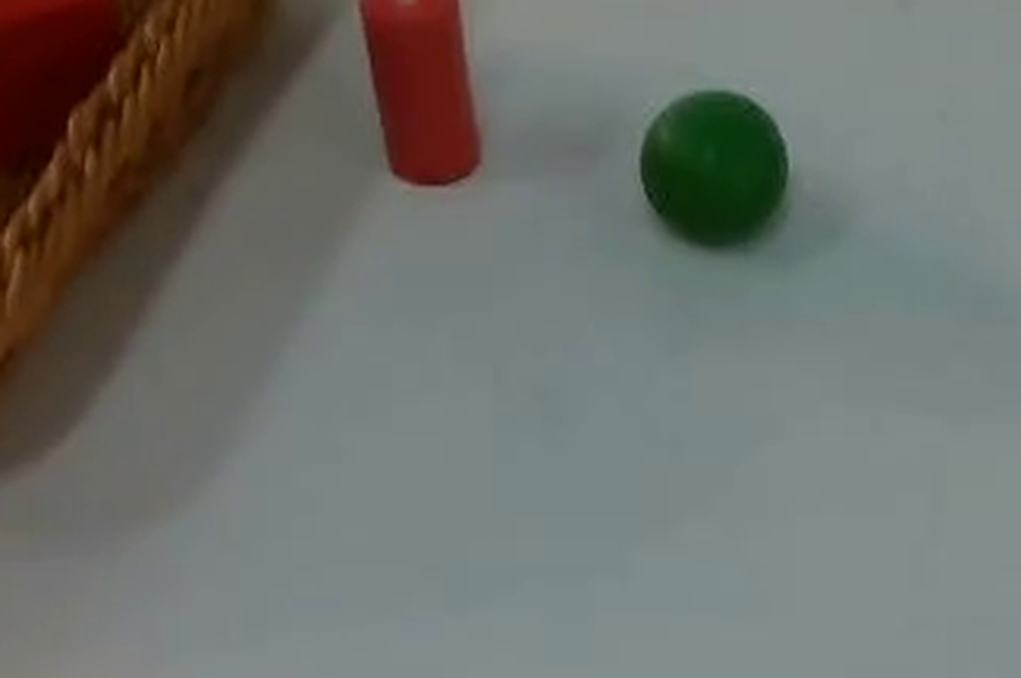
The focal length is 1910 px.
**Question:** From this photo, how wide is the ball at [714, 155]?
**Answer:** About 1.7in, judging by the image.

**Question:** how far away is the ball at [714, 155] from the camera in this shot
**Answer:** 22.2in.

